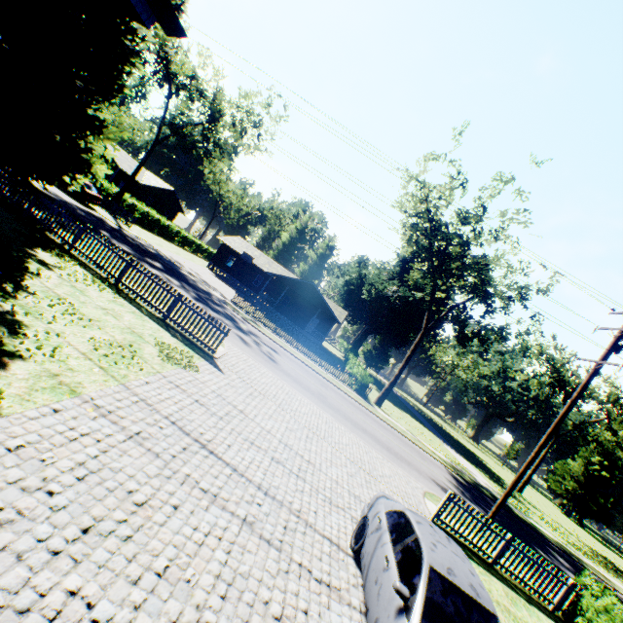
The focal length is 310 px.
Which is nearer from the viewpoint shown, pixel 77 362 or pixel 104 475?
pixel 104 475

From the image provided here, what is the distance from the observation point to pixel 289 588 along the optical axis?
191 inches

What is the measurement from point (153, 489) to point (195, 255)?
51098 mm

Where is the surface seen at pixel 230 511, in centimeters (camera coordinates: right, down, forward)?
(-144, 353, 550)

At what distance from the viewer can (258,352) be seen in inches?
696

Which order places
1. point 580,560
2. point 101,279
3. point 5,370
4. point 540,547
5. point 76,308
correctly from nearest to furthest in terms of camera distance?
point 5,370, point 76,308, point 101,279, point 540,547, point 580,560

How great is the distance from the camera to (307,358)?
88.4 feet

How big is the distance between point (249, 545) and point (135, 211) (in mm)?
40900

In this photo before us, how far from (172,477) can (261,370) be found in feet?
30.7

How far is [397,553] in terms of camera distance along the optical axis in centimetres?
541

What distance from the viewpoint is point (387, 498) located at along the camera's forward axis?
727cm

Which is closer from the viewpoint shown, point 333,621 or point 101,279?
point 333,621

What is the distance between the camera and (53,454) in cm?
436

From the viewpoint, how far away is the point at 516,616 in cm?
884

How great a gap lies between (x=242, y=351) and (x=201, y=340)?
12.0 ft

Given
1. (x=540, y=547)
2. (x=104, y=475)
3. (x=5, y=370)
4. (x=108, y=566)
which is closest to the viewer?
(x=108, y=566)

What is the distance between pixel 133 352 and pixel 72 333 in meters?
1.49

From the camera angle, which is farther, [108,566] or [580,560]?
[580,560]

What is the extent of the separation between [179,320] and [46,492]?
995 cm

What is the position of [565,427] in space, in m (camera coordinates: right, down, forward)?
(57.34, 26.30, 70.44)

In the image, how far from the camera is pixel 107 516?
13.3ft

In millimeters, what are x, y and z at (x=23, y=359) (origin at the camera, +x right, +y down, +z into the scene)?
(-5198, 871, 5629)

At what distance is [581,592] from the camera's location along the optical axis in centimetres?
1093
